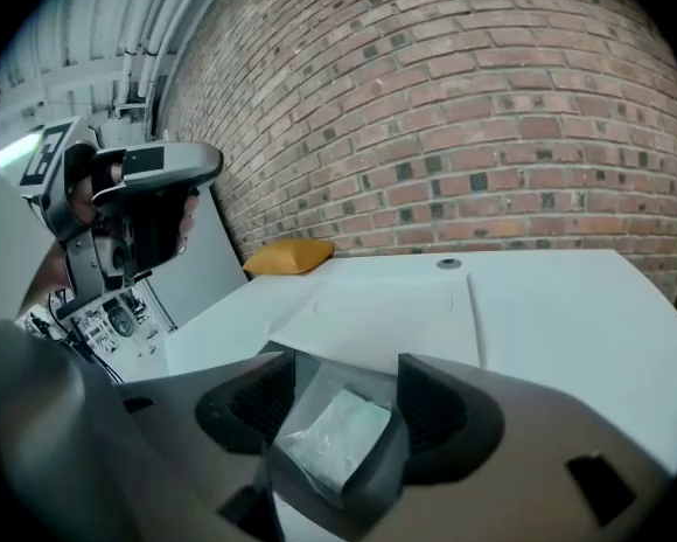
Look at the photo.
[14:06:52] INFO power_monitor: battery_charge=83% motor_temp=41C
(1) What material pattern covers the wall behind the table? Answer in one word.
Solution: Brick
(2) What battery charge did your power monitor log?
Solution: The logged battery charge was 83%.
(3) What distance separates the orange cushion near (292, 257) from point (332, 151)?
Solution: 13.5 in
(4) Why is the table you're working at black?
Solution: It isn't black; it's white.
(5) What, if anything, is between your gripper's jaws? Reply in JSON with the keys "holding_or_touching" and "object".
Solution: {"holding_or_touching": true, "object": "clear plastic packet with something white inside"}
